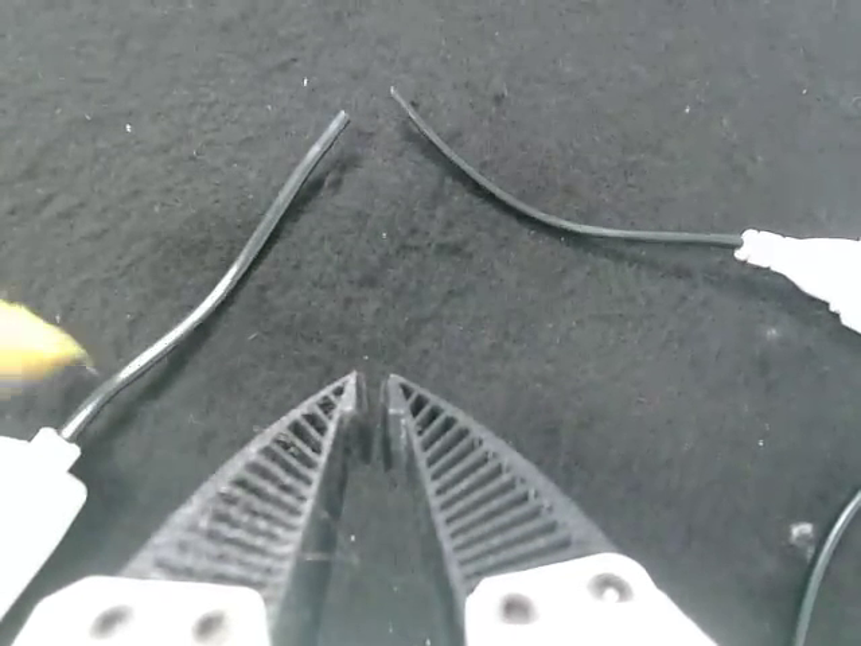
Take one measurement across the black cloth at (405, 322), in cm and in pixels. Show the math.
True size ≈ 24.1 cm
Edge pixels: (59, 322), (837, 322)
Size in the image = 837 - 59 = 778 px
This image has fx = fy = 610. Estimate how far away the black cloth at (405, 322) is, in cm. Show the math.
Distance = focal length × true size / size in the image = 610 × 24.1 / 778 = 18.9 cm
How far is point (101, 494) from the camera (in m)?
0.17
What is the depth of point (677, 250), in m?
0.20
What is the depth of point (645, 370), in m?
0.18
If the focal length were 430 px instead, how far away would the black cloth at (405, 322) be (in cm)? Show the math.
Distance = focal length × true size / size in the image = 430 × 24.1 / 778 = 13.3 cm
